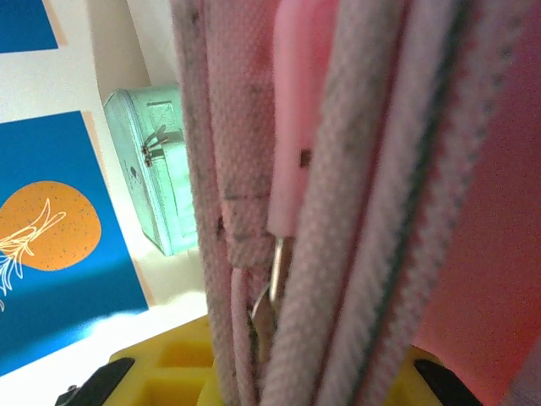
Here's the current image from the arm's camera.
> What's the spatial distance between point (79, 36) and point (190, 205)?
(A) 0.69m (B) 0.40m
(B) 0.40m
> From this vantage point, how far off is point (177, 280)?
(A) 0.36m (B) 0.71m
(B) 0.71m
> Tell me the distance from the viewpoint to point (25, 172).
(A) 1.68m (B) 0.98m (C) 0.57m
(C) 0.57m
